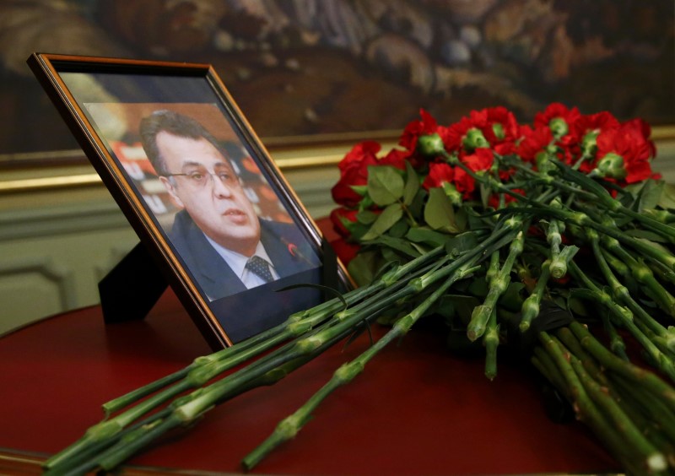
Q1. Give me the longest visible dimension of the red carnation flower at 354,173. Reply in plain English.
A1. Lengthwise, the red carnation flower at 354,173 comes in at around 0.071m.

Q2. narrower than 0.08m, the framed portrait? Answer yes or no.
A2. no

